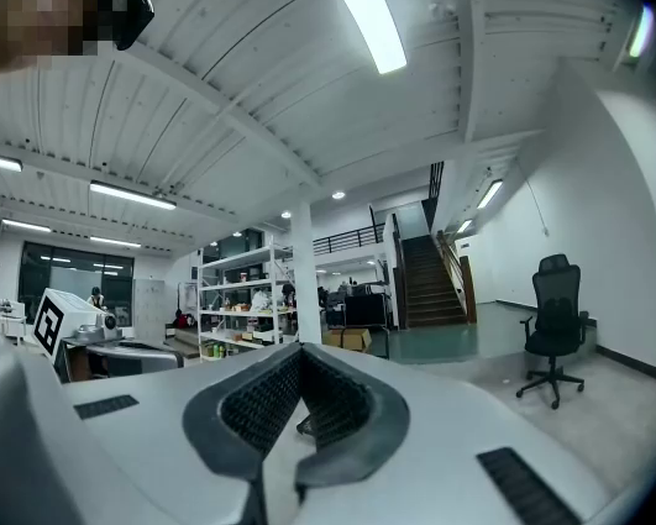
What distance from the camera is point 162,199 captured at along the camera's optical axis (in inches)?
73.25

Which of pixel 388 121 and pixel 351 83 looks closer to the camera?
pixel 351 83

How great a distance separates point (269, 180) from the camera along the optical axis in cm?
253.8

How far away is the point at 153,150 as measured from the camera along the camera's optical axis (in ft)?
4.475

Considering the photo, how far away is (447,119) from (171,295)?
7644 mm

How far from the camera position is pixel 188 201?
2516mm

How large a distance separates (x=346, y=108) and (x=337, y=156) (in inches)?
28.86

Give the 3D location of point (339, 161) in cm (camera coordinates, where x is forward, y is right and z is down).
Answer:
(233.9, 17.7, -136.7)

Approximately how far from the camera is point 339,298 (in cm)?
479.2

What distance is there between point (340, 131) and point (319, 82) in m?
0.655

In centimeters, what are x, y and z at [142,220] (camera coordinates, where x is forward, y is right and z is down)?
(274.9, -387.6, -87.0)

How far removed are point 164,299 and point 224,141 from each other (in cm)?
561.5

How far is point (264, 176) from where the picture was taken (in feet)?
7.881

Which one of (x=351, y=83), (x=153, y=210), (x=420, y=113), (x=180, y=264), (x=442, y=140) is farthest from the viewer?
(x=180, y=264)

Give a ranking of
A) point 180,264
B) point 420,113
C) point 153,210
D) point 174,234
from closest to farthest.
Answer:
point 420,113 < point 153,210 < point 174,234 < point 180,264

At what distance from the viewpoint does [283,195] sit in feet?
9.549

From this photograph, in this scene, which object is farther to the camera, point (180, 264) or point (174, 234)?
point (180, 264)

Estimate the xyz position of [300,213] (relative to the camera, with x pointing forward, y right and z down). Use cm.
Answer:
(275.5, -40.7, -75.4)

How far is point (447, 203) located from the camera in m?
3.704

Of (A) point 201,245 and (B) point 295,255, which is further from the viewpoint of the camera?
(A) point 201,245

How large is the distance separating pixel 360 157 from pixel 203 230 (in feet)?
12.771

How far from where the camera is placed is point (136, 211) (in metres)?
2.392

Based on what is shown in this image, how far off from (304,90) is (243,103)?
558 millimetres
